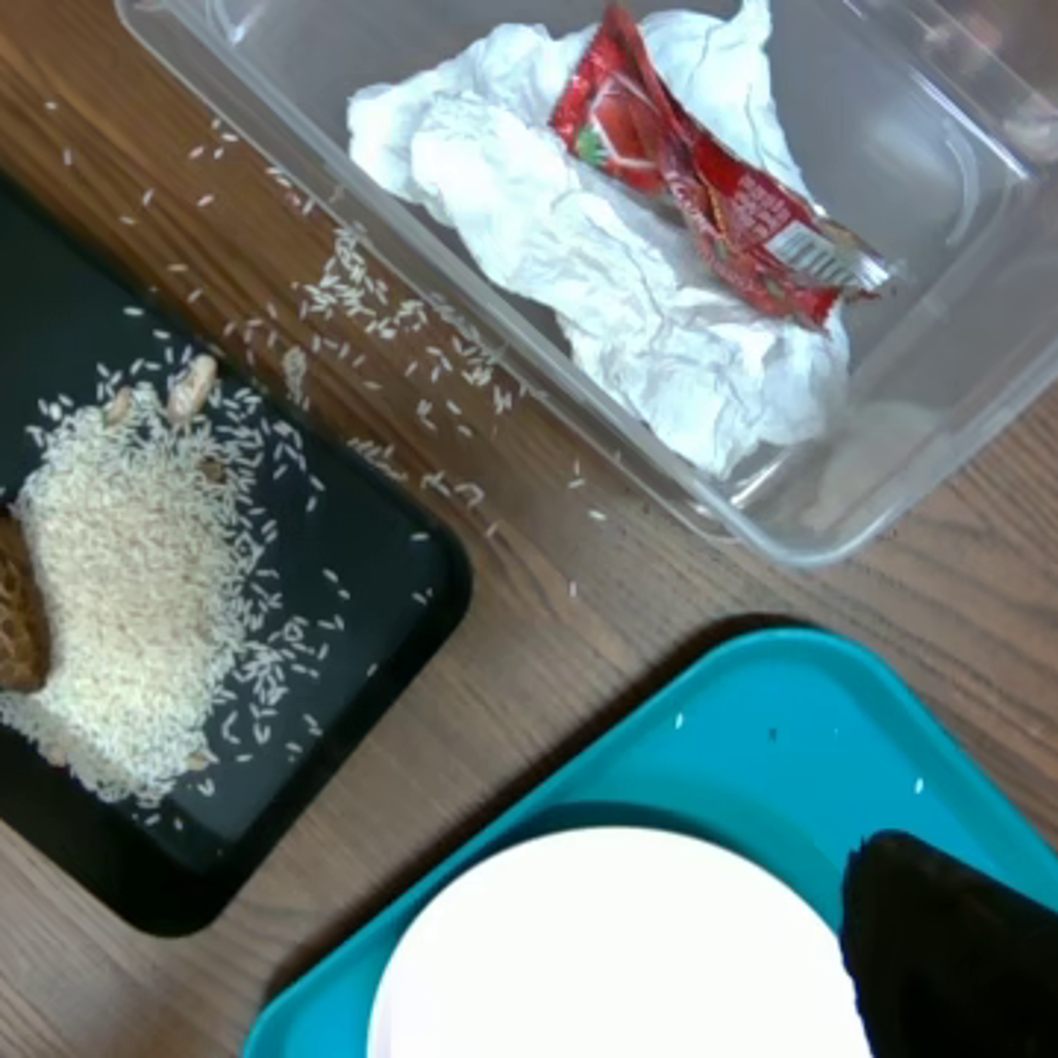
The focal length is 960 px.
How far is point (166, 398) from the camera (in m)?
0.368
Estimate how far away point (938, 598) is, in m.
0.350
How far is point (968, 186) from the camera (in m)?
0.341
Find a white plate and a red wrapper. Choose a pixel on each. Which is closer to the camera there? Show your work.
White plate: at (615, 941), depth ≈ 36.1 cm
Red wrapper: at (786, 254), depth ≈ 30.0 cm
Comparison: 30.0 < 36.1
Answer: red wrapper
